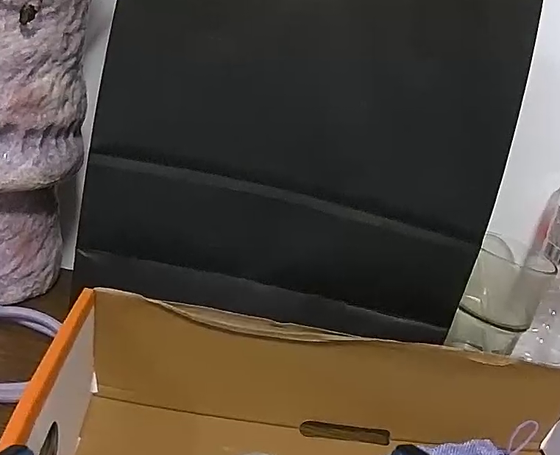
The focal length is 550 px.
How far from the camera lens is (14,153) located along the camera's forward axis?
0.33 m

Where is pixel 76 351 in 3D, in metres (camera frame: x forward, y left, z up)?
(0.253, 0.100, -0.060)

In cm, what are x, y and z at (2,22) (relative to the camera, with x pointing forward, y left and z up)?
(29.9, 16.8, 13.7)

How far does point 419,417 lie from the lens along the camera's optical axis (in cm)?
32.7

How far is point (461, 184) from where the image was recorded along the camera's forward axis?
33.4 cm

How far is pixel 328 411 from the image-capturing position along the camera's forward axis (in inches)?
12.65

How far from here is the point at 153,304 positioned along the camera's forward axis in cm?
29.0

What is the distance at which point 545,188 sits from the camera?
1.509 feet

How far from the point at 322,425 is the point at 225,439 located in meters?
0.06

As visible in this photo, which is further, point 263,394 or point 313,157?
point 313,157

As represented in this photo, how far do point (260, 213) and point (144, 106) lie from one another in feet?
0.32

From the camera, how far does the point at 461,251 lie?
0.34 meters

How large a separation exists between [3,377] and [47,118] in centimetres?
17.3

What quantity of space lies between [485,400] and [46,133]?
34.1 cm

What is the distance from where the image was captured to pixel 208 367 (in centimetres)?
30.5

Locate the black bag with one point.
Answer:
(313, 114)

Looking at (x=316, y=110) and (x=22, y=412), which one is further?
(x=316, y=110)

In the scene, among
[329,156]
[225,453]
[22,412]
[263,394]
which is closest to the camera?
[22,412]
